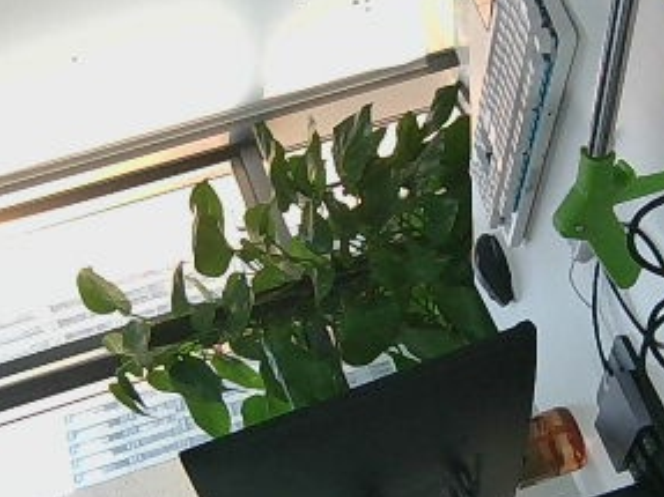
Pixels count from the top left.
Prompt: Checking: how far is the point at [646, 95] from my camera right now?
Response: Roughly 34.2 inches from the viewpoint.

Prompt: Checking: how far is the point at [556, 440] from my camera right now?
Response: Roughly 54.7 inches from the viewpoint.

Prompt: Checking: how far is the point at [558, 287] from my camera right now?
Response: Roughly 49.5 inches from the viewpoint.

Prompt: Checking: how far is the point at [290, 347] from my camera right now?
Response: Roughly 118.4 inches from the viewpoint.

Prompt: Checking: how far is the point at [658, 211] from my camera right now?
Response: Roughly 36.0 inches from the viewpoint.

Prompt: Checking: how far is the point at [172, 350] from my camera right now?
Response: Roughly 119.0 inches from the viewpoint.

